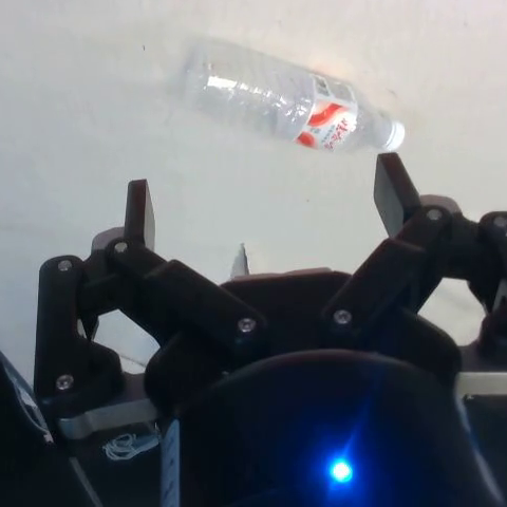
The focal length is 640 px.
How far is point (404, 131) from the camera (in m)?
0.65
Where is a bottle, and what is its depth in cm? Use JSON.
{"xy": [285, 97], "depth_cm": 58.8}
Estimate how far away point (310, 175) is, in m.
0.74
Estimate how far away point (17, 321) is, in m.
0.91
